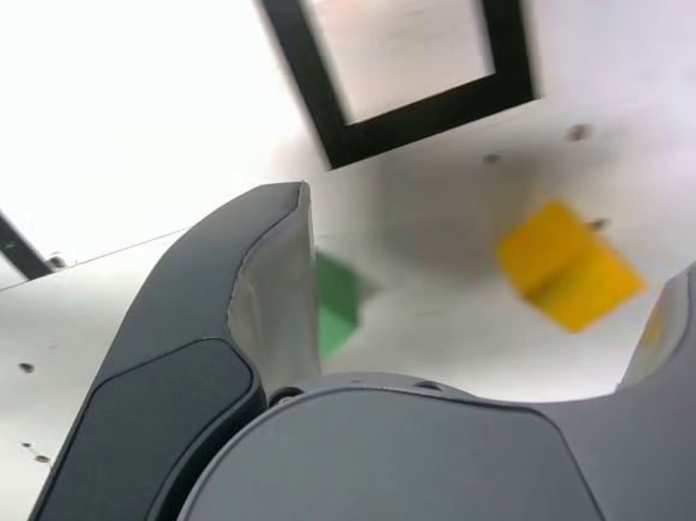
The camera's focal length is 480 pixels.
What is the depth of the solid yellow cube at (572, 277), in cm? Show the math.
Actual size ~ 5.5 cm
Endpoints: (521, 225), (607, 312)
Apparent size = sqrt((607 - 521)**2 + (312 - 225)**2) = 122 px
Distance = focal length * actual size / apparent size = 480 * 5.5 / 122 = 21.6 cm
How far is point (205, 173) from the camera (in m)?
0.231
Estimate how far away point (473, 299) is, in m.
0.270
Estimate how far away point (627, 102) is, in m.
0.203
